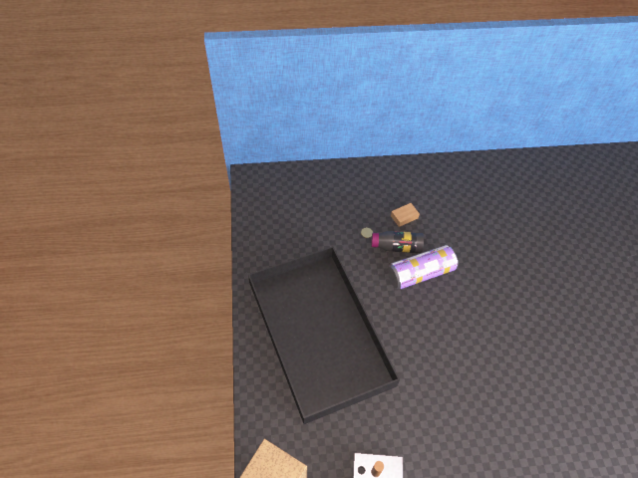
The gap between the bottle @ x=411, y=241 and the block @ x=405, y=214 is 3 centimetres.
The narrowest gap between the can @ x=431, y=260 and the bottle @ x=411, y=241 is 1 centimetre.
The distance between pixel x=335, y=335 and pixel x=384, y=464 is 25 centimetres.
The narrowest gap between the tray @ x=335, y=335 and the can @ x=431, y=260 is 8 centimetres.
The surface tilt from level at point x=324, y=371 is 0 deg.
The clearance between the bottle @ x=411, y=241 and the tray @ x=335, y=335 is 8 centimetres.
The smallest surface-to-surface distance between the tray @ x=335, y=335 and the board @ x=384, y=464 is 8 centimetres.
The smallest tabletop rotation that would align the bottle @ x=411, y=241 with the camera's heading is 89 deg.
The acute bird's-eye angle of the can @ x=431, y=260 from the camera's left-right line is 22 deg.
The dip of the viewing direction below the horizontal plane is 56 deg.
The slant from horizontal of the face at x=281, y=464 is 0 deg.
